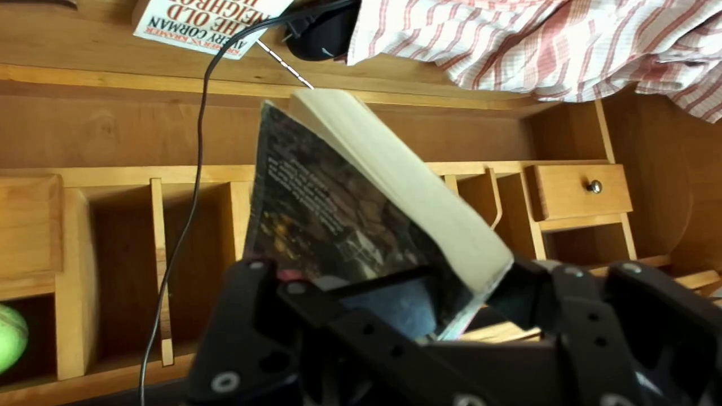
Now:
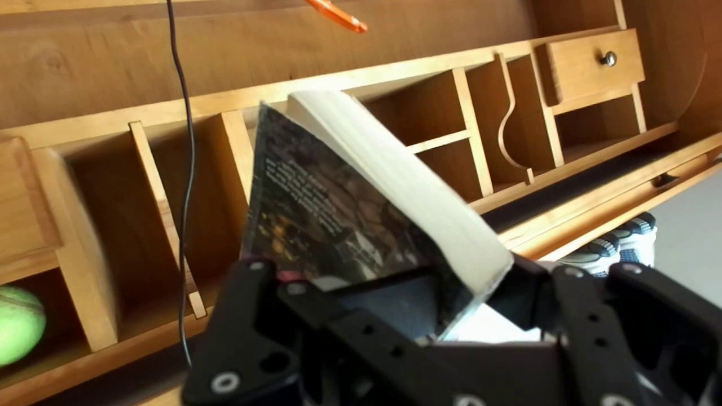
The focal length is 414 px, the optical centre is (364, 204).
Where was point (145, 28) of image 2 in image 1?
[188, 111]
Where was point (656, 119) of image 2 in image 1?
[649, 251]
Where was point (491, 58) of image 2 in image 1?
[481, 171]
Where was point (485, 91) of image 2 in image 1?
[475, 199]
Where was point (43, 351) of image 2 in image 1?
[12, 378]
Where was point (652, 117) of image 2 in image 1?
[645, 248]
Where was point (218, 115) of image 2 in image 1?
[227, 183]
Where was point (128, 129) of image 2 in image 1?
[148, 184]
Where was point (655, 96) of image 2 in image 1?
[647, 230]
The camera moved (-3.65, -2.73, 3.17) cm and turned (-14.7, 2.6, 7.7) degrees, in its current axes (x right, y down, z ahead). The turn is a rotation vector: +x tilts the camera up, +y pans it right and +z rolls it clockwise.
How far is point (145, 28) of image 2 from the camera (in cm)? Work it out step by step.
Match in image 1: (188, 111)
Lens distortion: small
Without the rotation = (188, 111) rotated by (14.7, -2.6, -7.7) degrees = (128, 16)
Parallax in x = 128 - 145 = -17 px
Pixels from centre = 128 - 364 = -236 px
Depth = (focal length * move right - pixels from centre * move ahead) / parallax = (414 * (-3.65) - (-236) * 3.17) / (-17) = (-1511.1 - (-748.12)) / (-17) = -762.98 / (-17) = 44.9 cm
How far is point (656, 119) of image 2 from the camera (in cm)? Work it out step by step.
Match in image 1: (649, 251)
Lens distortion: small
Without the rotation = (649, 251) rotated by (14.7, -2.6, -7.7) degrees = (623, 108)
Parallax in x = 623 - 656 = -33 px
Pixels from centre = 623 - 364 = 259 px
Depth = (focal length * move right - pixels from centre * move ahead) / parallax = (414 * (-3.65) - 259 * 3.17) / (-33) = (-1511.1 - 821.03) / (-33) = -2332.13 / (-33) = 70.7 cm
